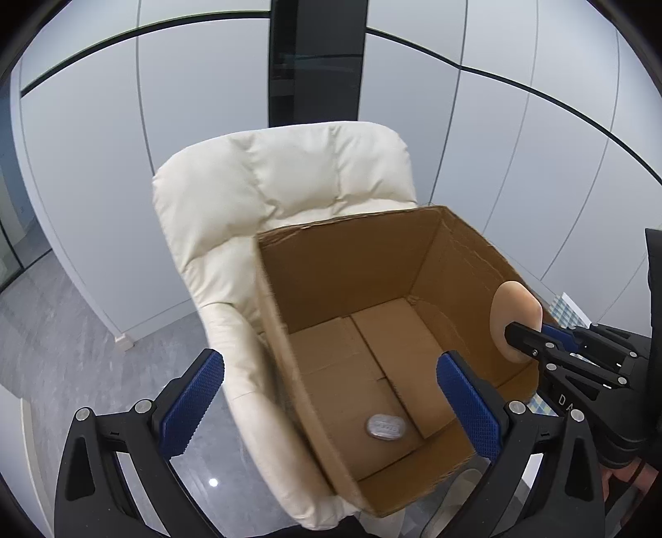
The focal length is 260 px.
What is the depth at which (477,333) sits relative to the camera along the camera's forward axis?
0.355 metres

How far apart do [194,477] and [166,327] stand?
606 mm

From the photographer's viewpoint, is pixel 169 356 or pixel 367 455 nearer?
pixel 367 455

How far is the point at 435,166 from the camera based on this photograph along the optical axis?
53.61 inches

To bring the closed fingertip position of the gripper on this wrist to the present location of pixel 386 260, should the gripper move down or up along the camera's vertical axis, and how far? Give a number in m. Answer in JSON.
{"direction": "up", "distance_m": 0.064}

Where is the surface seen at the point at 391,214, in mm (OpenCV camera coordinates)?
(84, -87, 325)

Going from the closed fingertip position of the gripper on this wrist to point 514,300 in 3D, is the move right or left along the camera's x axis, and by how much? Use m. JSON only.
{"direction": "right", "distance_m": 0.144}

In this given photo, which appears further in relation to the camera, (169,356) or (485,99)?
(485,99)

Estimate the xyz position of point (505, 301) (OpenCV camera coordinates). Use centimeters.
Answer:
(14.3, 1.8, 16.9)

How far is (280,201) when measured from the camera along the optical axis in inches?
16.86

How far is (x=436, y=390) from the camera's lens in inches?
14.39

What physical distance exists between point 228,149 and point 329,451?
16.35 inches

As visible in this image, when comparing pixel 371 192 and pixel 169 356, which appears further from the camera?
pixel 169 356

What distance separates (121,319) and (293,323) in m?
0.803

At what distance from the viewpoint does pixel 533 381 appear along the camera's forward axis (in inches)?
7.81

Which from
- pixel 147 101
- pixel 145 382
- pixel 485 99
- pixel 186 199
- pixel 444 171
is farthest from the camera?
pixel 444 171

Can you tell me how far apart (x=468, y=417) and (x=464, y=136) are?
157.0cm

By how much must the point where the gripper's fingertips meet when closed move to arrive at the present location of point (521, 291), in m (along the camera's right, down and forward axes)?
(0.148, -0.025, 0.024)

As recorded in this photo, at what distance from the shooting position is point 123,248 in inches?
23.73

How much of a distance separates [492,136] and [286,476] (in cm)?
156.9

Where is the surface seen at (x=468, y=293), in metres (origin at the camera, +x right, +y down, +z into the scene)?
(0.221, 0.022, 0.361)

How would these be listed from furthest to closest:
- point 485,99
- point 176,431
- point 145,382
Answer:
1. point 485,99
2. point 145,382
3. point 176,431

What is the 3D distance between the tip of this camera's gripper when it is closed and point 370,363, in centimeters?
29.6

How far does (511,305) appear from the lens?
16.2cm

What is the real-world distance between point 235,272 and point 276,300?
8.4 cm

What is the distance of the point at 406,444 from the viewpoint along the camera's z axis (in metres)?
0.301

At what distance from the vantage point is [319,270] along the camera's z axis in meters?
0.339
